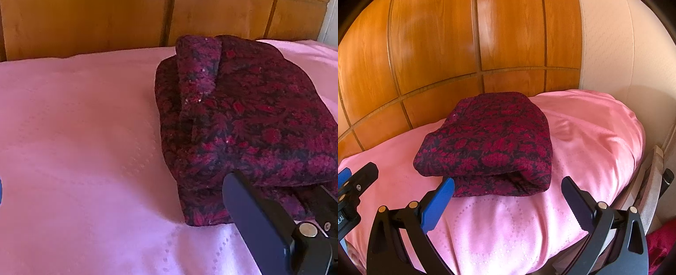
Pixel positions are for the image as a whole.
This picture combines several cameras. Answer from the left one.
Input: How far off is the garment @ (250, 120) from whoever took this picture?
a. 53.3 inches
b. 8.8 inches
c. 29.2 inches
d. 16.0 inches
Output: b.
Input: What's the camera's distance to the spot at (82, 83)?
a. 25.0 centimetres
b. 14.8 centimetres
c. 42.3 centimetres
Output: c.
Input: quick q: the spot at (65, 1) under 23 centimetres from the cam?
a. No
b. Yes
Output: a.
